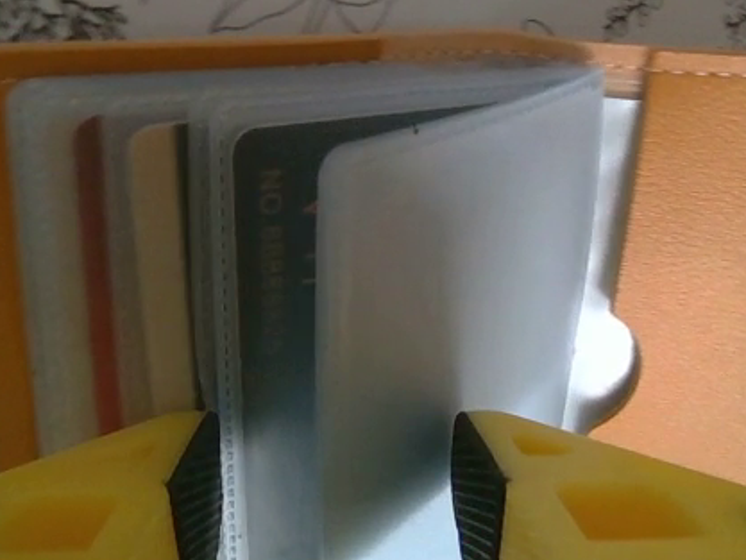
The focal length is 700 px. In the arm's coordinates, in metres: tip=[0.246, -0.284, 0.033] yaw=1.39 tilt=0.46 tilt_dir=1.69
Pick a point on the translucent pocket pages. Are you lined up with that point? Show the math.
Translucent pocket pages: at (466, 296)
Going straight down, the gripper lands at: (339, 442)
Offset right in the picture ≈ 0.020 m
Offset up in the picture ≈ 0.017 m
Picture right, in the arm's axes = (cos(yaw), sin(yaw)) = (cos(1.39), sin(1.39)) = (0.180, 0.984)
Picture up, in the arm's axes = (-sin(yaw), cos(yaw)) = (-0.984, 0.180)
Move = offset right * picture right + offset up * picture up = 0.020 * (0.180, 0.984) + 0.017 * (-0.984, 0.180) = (-0.013, 0.023) m
Goal = tip + move = (0.246, -0.284) + (-0.013, 0.023) = (0.233, -0.261) m
Distance to move = sqrt((-0.013)^2 + 0.023^2) = 0.026 m
Lined up (within 0.02 m)? 0.026 >= 0.02, so no
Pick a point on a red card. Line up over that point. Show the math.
Red card: at (97, 296)
Going straight down, the gripper lands at: (339, 442)
Offset right in the picture ≈ -0.027 m
Offset up in the picture ≈ 0.025 m
Picture right, in the arm's axes = (cos(yaw), sin(yaw)) = (cos(1.39), sin(1.39)) = (0.180, 0.984)
Picture up, in the arm's axes = (-sin(yaw), cos(yaw)) = (-0.984, 0.180)
Move = offset right * picture right + offset up * picture up = -0.027 * (0.180, 0.984) + 0.025 * (-0.984, 0.180) = (-0.029, -0.022) m
Goal = tip + move = (0.246, -0.284) + (-0.029, -0.022) = (0.217, -0.306) m
Distance to move = sqrt((-0.029)^2 + (-0.022)^2) = 0.036 m
Lined up to begin with (within 0.02 m)? 0.036 >= 0.02, so no
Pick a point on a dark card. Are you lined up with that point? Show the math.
Dark card: at (272, 274)
Going straight down, the gripper lands at: (339, 442)
Offset right in the picture ≈ -0.008 m
Offset up in the picture ≈ 0.026 m
Picture right, in the arm's axes = (cos(yaw), sin(yaw)) = (cos(1.39), sin(1.39)) = (0.180, 0.984)
Picture up, in the arm's axes = (-sin(yaw), cos(yaw)) = (-0.984, 0.180)
Move = offset right * picture right + offset up * picture up = -0.008 * (0.180, 0.984) + 0.026 * (-0.984, 0.180) = (-0.027, -0.003) m
Goal = tip + move = (0.246, -0.284) + (-0.027, -0.003) = (0.219, -0.287) m
Distance to move = sqrt((-0.027)^2 + (-0.003)^2) = 0.027 m
Lined up (within 0.02 m)? 0.027 >= 0.02, so no
